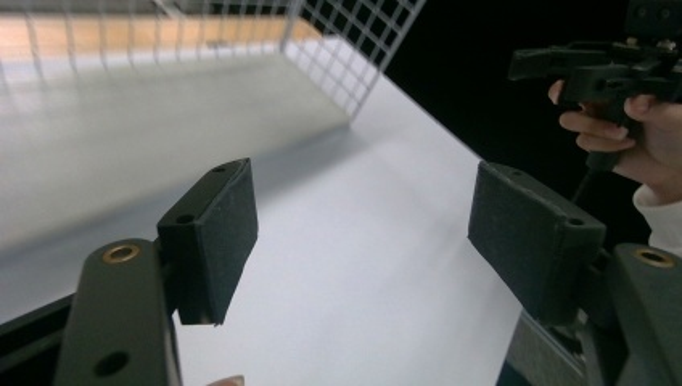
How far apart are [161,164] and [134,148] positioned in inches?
1.00

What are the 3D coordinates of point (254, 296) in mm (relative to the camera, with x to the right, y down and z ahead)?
(-66, 79, 268)

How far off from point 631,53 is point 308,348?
1.172ft

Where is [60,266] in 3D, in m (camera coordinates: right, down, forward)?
(-0.181, 0.047, 0.223)

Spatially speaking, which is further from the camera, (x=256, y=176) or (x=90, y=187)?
(x=256, y=176)

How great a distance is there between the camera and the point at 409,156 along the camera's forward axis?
50.2cm

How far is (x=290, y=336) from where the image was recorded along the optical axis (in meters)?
0.260

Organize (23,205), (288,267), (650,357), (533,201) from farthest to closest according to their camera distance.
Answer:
(288,267) > (23,205) > (533,201) > (650,357)

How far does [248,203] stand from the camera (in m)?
0.097

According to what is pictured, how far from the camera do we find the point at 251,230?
3.87 inches

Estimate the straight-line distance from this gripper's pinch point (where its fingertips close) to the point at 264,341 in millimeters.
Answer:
189

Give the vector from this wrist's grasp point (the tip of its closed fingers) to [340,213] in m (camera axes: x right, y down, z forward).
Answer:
(-0.006, 0.025, 0.259)

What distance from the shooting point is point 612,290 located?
0.215 feet

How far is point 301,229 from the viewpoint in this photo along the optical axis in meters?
0.330

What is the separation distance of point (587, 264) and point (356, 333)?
0.236 m

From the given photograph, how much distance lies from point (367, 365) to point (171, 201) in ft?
0.678

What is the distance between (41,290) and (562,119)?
430 mm

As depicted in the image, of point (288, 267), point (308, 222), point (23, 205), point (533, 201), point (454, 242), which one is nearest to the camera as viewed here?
point (533, 201)

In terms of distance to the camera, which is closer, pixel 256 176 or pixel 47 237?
pixel 47 237

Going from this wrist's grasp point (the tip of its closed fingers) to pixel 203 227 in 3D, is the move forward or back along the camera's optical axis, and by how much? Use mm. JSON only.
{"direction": "back", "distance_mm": 40}

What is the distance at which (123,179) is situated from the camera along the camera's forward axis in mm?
266

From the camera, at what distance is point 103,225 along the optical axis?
25.2 cm

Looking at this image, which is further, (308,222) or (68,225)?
(308,222)

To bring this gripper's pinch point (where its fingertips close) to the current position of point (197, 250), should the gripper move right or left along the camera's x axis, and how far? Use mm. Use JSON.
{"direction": "left", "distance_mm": 32}

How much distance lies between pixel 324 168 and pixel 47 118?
0.249 m

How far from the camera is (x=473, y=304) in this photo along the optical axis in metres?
0.366

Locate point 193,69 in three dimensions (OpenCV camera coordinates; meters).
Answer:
(-0.165, -0.138, 0.388)
